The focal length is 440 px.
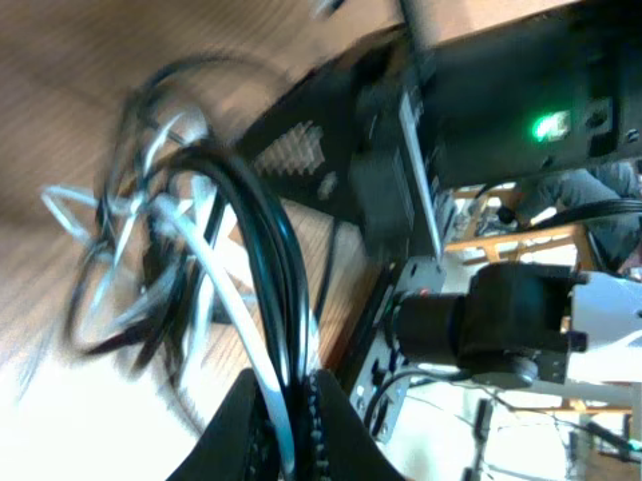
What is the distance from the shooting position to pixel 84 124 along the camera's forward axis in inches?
9.44

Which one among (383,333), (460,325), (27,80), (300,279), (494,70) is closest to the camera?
(300,279)

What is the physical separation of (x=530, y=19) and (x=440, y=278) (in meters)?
0.35

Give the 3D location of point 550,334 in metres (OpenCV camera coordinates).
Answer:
(0.150, 0.062, 0.296)

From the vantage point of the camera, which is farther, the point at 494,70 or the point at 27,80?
the point at 27,80

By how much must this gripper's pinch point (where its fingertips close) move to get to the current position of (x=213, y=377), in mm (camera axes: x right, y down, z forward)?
(-64, 57, 190)

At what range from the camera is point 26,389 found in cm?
20.4

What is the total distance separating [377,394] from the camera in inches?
14.68

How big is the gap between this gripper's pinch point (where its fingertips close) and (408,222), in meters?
0.08

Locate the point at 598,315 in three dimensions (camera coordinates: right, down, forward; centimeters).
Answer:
(17.6, 4.8, 28.8)

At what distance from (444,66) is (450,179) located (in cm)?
4.0

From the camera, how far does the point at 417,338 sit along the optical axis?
1.215 ft

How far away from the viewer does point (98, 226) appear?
239 millimetres

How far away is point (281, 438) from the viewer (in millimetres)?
79

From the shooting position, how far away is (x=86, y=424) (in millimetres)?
223

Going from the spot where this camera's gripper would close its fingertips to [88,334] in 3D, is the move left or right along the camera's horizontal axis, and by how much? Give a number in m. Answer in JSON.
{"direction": "left", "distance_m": 0.119}

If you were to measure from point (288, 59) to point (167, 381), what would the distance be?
10.97 inches

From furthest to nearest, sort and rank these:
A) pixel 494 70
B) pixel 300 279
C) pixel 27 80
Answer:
pixel 27 80, pixel 494 70, pixel 300 279

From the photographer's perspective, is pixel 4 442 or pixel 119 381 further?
pixel 119 381

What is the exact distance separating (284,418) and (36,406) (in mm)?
193

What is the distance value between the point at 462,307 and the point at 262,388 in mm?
301

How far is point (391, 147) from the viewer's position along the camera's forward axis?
0.14m

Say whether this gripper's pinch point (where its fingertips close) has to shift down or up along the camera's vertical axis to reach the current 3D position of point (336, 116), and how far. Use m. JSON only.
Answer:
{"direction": "up", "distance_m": 0.079}

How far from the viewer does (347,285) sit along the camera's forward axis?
401 millimetres

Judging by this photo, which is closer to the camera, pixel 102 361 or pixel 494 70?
pixel 494 70

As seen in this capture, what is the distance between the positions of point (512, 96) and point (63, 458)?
10.24 inches

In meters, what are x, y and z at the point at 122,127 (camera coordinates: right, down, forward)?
(-0.121, -0.069, 0.256)
